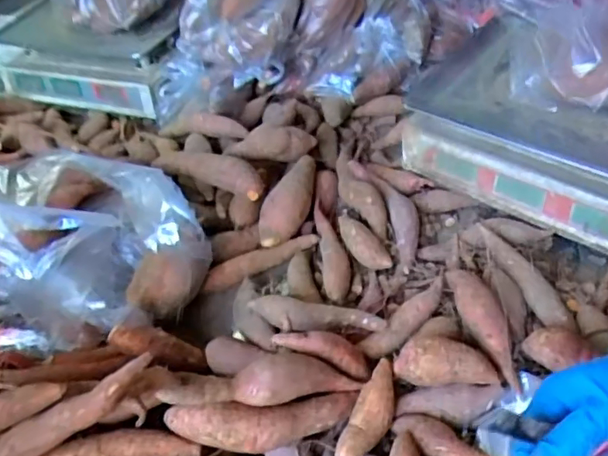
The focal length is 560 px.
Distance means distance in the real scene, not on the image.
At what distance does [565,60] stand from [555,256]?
0.203 metres

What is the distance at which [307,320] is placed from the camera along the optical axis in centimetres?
52.4

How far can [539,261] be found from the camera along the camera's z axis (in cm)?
56.5

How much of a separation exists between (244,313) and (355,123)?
0.353m

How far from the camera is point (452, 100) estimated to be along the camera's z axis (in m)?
0.645

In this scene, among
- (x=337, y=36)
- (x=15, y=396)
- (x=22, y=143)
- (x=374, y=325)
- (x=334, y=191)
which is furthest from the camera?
(x=22, y=143)

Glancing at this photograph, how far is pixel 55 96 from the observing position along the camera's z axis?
3.141ft

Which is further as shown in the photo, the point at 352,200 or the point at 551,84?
the point at 352,200

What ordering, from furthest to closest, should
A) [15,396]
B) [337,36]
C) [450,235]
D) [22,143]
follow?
1. [22,143]
2. [337,36]
3. [450,235]
4. [15,396]

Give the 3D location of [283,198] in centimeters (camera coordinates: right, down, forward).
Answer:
(-2.2, -3.3, 62.7)

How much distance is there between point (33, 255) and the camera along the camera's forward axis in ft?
1.742

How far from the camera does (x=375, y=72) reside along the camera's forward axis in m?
0.782

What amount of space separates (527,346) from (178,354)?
320 mm

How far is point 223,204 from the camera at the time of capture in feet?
2.190

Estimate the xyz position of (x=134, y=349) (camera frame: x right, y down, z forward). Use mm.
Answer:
(-151, 110, 520)

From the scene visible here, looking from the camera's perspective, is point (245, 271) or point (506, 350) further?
point (245, 271)

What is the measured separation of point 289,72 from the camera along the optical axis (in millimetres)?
820

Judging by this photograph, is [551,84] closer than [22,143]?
Yes

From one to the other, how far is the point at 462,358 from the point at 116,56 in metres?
0.722

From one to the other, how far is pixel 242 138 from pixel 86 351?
13.53 inches

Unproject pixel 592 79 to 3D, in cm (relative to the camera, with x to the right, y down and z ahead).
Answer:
(27.5, -14.2, 50.5)

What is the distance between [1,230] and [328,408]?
1.117 ft

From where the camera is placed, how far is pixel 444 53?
79.8cm
